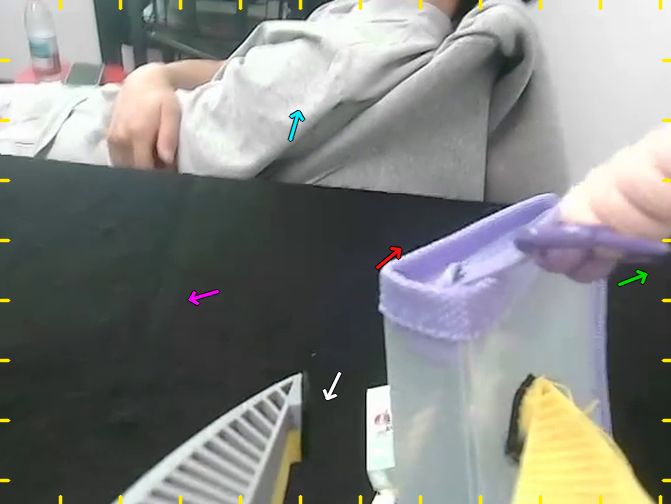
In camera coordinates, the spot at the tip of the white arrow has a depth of 12.9 in.
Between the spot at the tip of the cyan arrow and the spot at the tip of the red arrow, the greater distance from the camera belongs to the spot at the tip of the cyan arrow.
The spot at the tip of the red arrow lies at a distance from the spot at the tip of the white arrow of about 6.3 in.
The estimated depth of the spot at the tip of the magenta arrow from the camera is 14.6 in.
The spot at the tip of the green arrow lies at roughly 17.6 in from the camera.
